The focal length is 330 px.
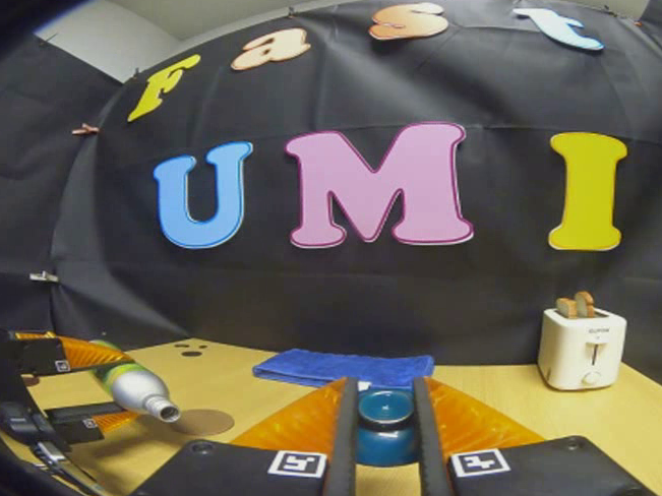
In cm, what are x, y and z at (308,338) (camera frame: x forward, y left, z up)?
(71.1, 5.6, -23.6)

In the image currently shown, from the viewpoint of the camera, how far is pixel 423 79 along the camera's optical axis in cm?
57.2

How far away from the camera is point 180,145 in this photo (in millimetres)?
808

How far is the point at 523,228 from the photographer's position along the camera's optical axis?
1.672 ft

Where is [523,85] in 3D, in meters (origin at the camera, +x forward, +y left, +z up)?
(0.487, -0.371, 0.388)

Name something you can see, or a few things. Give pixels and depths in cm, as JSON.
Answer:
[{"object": "teal teacup lid", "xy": [385, 406], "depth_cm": 11.6}, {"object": "brown coaster", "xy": [204, 421], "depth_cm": 39.7}, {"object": "blue cloth", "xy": [341, 367], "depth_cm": 61.5}, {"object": "toaster", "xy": [583, 350], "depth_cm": 33.4}]

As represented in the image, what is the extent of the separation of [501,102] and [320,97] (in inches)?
15.40

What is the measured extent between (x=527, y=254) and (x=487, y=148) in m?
0.241

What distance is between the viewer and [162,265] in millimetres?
850

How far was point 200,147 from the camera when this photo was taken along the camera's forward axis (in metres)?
0.781

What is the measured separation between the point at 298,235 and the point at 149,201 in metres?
0.532

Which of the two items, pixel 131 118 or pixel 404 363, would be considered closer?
pixel 404 363

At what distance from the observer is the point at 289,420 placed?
0.102 m

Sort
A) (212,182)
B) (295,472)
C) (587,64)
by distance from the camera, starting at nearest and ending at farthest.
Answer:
1. (295,472)
2. (587,64)
3. (212,182)

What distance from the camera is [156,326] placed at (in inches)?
34.24

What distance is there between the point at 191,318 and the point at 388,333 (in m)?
0.560

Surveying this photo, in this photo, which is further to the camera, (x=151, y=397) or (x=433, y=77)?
(x=433, y=77)

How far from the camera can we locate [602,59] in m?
0.396
